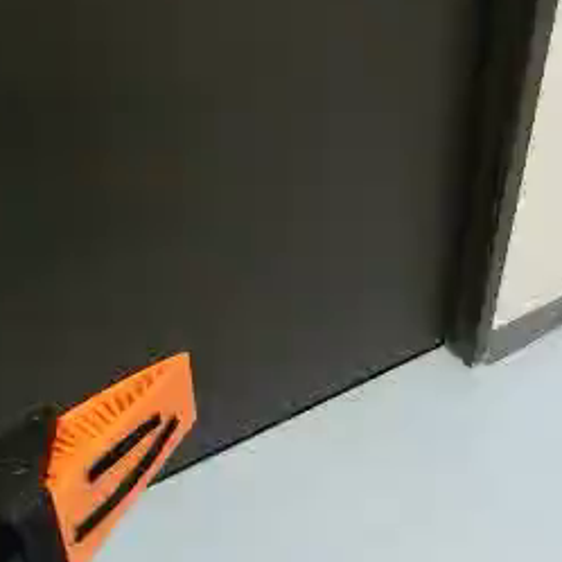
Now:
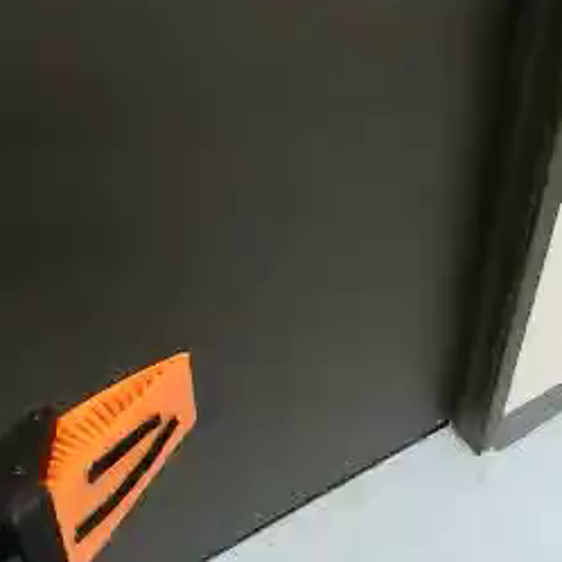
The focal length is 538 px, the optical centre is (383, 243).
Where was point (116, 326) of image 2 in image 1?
[177, 212]
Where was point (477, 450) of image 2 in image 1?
[468, 363]
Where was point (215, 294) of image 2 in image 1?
[254, 192]
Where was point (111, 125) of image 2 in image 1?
[187, 38]
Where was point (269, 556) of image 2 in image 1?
[290, 443]
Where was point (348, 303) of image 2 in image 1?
[359, 213]
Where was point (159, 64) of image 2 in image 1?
out of view
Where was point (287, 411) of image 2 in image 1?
[307, 311]
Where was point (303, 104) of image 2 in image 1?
[327, 32]
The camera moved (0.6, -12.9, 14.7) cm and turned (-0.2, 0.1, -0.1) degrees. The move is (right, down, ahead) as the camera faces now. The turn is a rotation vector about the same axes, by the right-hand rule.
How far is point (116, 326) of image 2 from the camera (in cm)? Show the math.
Match in image 1: (177, 212)
Lens distortion: small
Corrected for the turn = (177, 212) rotated by (0.2, -0.1, 0.1) degrees = (176, 210)
Parallax in y = 210 - 326 = -116 px
Pixels from centre = 210 - 243 = -33 px
Depth = (focal length × move down - pixels from centre × move ahead) / parallax = (538 × (-12.9) - (-33) × 14.7) / (-116) = (-6940.2 - (-485.1)) / (-116) = -6455.1 / (-116) = 55.6 cm
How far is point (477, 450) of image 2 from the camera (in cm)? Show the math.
Match in image 1: (468, 363)
Lens distortion: small
Corrected for the turn = (468, 363) rotated by (0.2, -0.1, 0.1) degrees = (467, 361)
Parallax in y = 361 - 450 = -89 px
Pixels from centre = 361 - 243 = 118 px
Depth = (focal length × move down - pixels from centre × move ahead) / parallax = (538 × (-12.9) - 118 × 14.7) / (-89) = (-6940.2 - 1734.6) / (-89) = -8674.8 / (-89) = 97.5 cm
